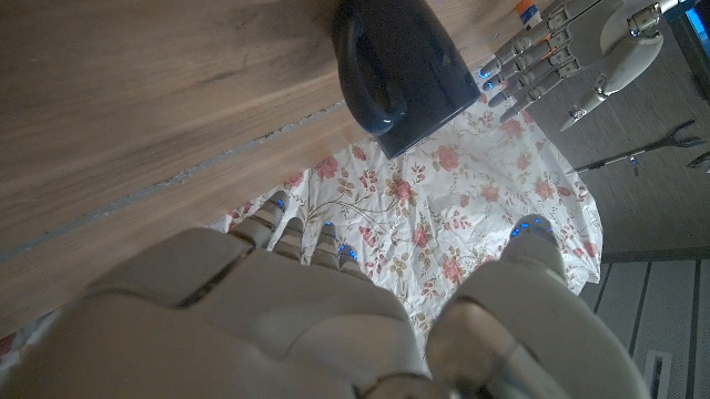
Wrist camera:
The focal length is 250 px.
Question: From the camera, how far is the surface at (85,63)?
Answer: 0.111 m.

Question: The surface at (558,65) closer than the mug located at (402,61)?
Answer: No.

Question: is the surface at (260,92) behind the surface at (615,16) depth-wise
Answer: No.

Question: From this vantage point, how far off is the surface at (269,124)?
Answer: 0.268 m.

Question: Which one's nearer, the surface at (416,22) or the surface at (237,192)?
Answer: The surface at (416,22).

